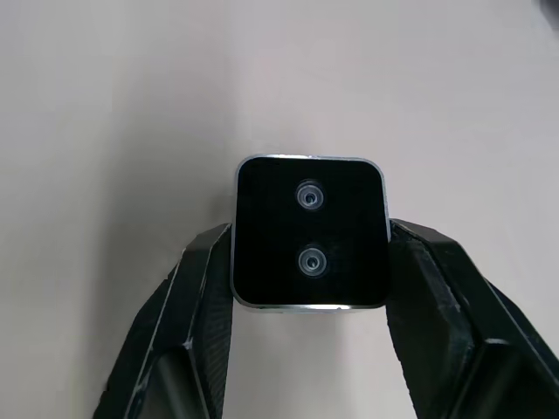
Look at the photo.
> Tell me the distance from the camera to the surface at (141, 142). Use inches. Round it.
6in from the camera.
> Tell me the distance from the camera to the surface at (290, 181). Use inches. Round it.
4in from the camera.
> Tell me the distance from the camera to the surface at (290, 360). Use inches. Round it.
4in from the camera.
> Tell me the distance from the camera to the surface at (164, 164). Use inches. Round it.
6in from the camera.
